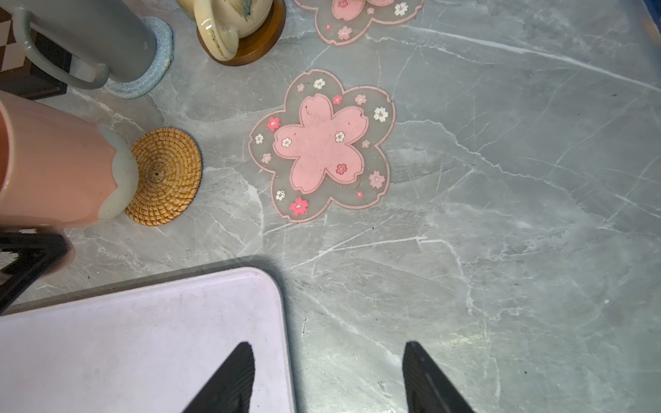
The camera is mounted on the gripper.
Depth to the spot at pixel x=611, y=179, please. 22.0 centimeters
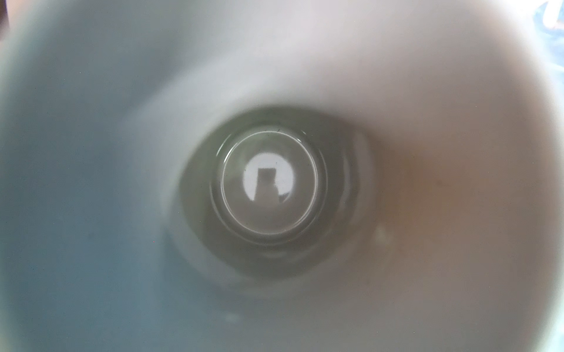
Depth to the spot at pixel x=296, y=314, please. 6.3 centimeters
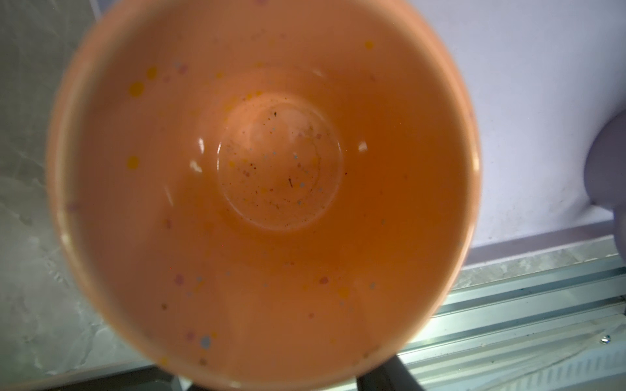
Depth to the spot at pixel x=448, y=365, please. 19.7 centimeters
